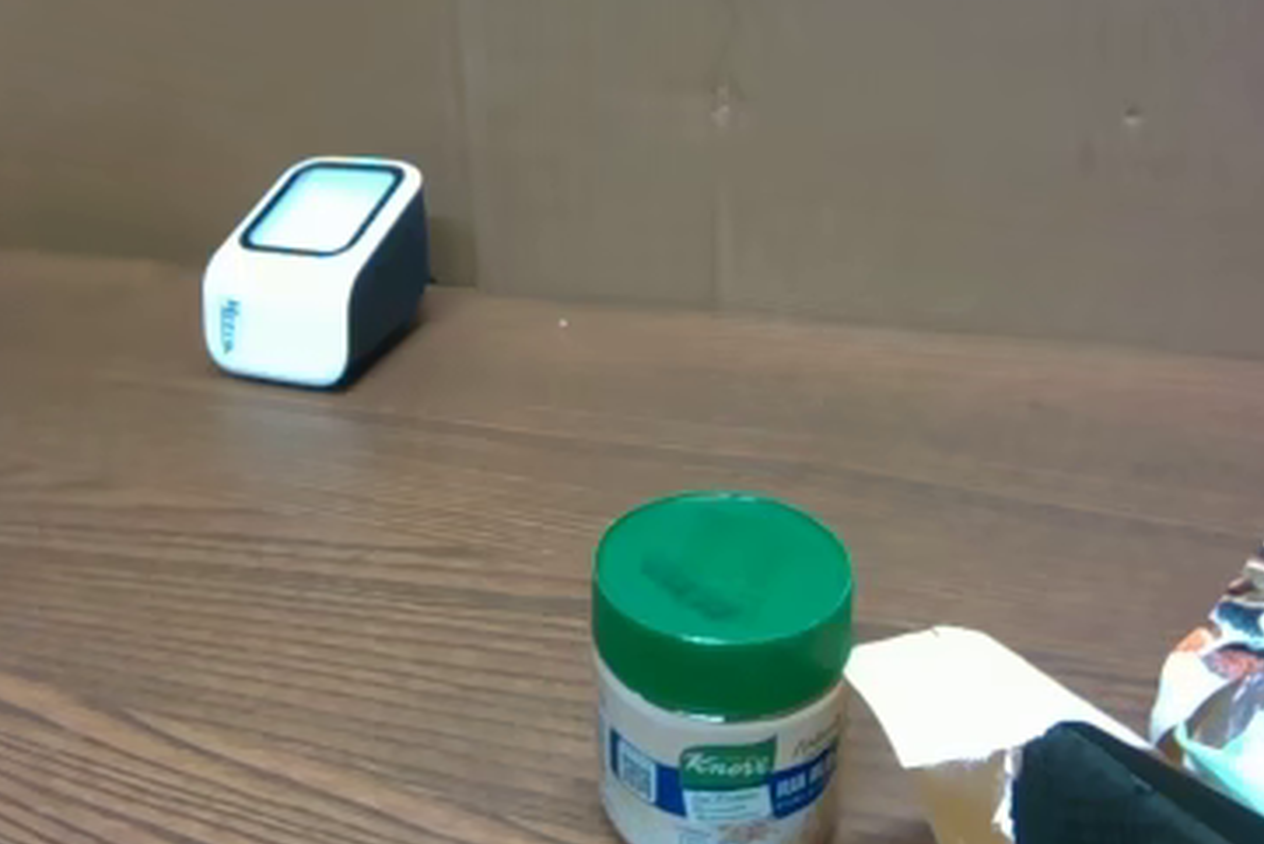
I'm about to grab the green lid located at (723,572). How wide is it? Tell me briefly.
About 60 mm.
